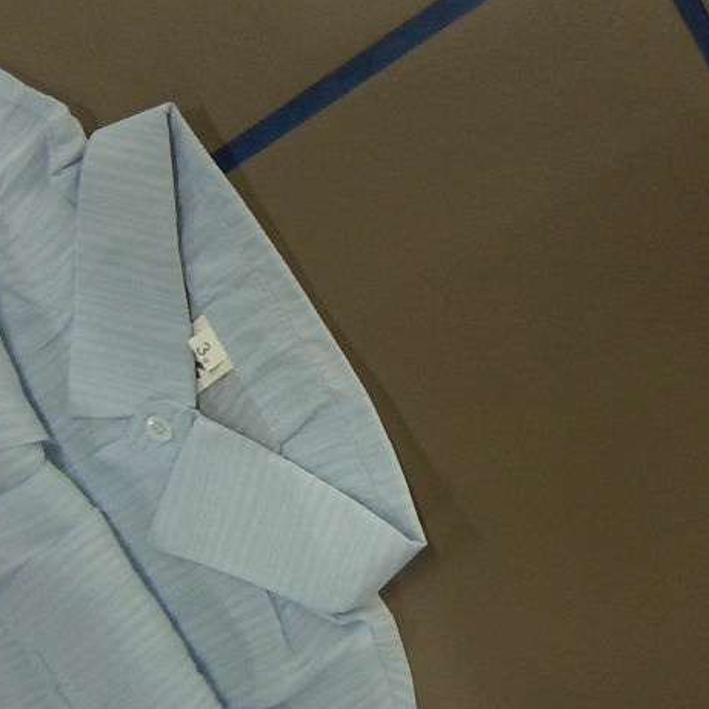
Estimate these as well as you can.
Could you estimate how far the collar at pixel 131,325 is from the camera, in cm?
29.7 centimeters
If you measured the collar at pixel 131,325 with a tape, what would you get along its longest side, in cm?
11.8 centimeters
